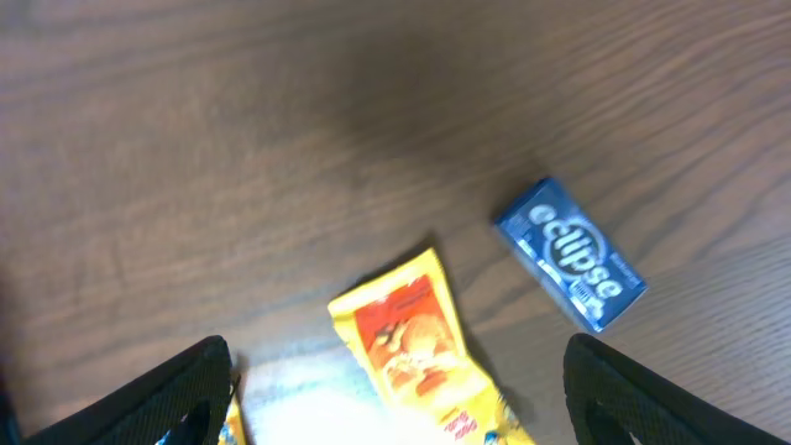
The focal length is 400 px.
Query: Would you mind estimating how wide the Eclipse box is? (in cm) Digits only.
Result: 4.0
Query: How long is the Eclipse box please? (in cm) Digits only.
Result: 7.8
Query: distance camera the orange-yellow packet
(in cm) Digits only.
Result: 20.0
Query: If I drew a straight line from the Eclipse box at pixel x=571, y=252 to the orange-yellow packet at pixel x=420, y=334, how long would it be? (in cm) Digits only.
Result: 8.8
